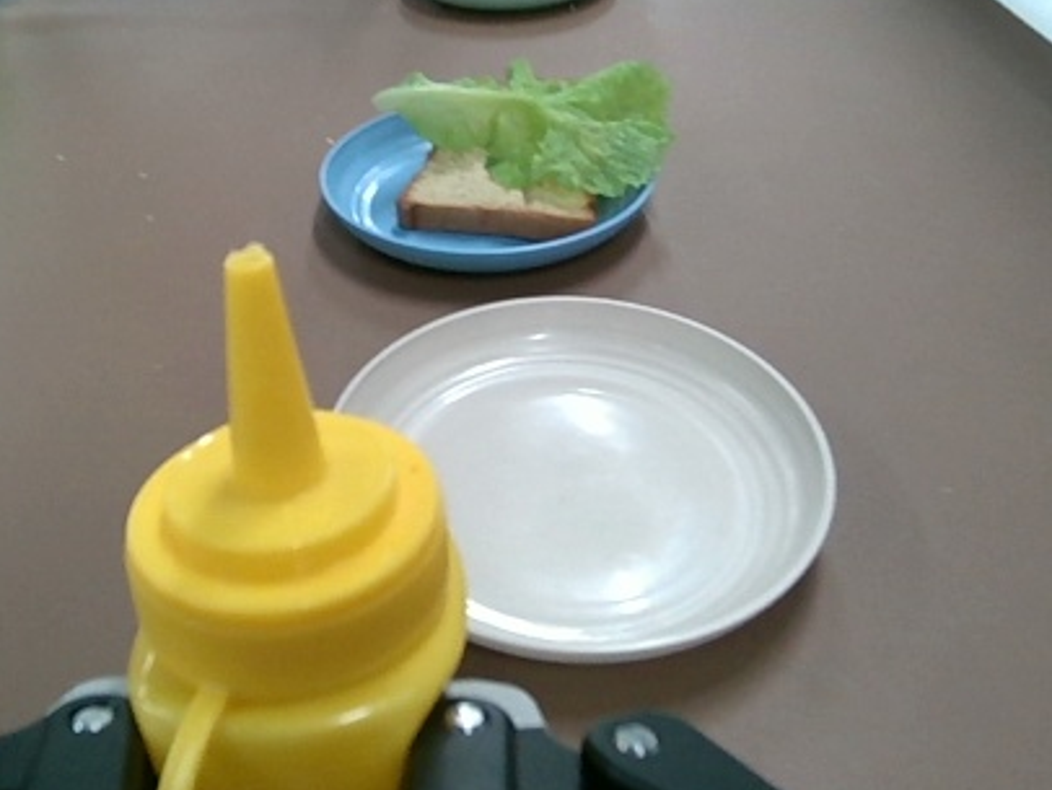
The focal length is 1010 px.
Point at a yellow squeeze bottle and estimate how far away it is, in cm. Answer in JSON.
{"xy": [296, 576], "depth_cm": 10.2}
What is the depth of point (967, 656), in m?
0.34
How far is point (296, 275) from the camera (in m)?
0.56
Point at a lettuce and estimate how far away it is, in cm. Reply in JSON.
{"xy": [594, 135], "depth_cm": 57.3}
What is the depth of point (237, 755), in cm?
10.2
